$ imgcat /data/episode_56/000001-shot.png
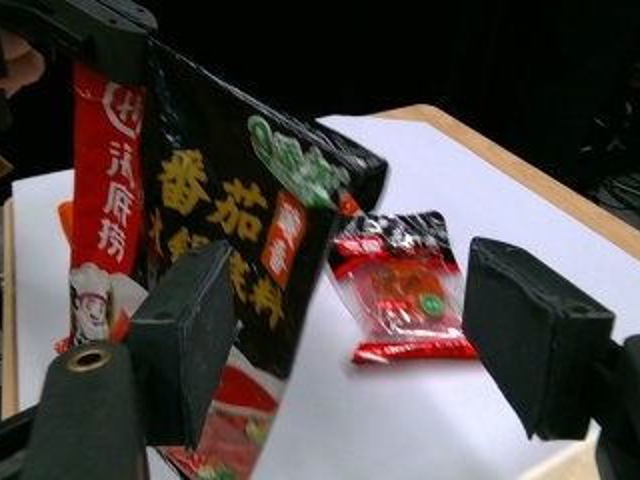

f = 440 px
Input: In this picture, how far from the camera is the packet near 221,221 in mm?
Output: 163 millimetres
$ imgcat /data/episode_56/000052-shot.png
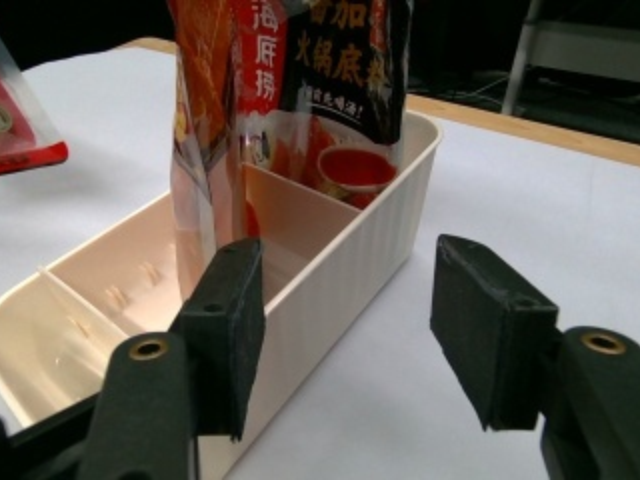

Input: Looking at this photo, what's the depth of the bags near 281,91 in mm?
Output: 263 millimetres
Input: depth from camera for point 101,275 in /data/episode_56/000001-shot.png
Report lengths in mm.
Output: 209 millimetres
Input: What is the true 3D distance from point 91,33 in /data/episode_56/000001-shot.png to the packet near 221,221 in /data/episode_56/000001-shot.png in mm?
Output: 83 millimetres
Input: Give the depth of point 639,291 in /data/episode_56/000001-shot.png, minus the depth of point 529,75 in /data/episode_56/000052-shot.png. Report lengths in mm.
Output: -1581 millimetres
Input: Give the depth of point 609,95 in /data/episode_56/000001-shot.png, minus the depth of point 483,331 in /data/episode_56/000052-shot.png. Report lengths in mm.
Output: 1349 millimetres
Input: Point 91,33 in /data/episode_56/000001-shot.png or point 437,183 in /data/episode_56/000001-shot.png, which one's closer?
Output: point 91,33 in /data/episode_56/000001-shot.png
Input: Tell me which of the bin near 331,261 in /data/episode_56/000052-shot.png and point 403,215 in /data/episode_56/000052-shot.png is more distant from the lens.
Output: point 403,215 in /data/episode_56/000052-shot.png
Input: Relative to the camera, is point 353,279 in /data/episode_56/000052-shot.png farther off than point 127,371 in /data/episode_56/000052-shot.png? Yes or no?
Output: yes
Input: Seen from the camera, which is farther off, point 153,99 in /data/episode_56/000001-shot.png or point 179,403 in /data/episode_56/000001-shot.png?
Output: point 153,99 in /data/episode_56/000001-shot.png
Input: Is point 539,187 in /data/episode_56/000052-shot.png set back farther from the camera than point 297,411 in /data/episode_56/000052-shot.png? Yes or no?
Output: yes
